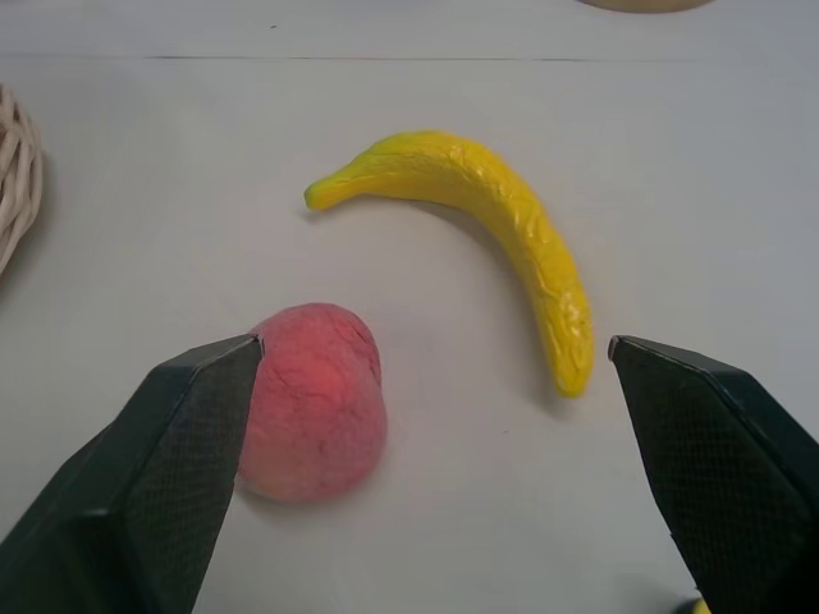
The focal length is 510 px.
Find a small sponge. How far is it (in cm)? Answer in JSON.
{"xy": [316, 422], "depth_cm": 14.9}
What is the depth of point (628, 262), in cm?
24.0
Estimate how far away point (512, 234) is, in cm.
21.2
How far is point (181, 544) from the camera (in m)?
0.065
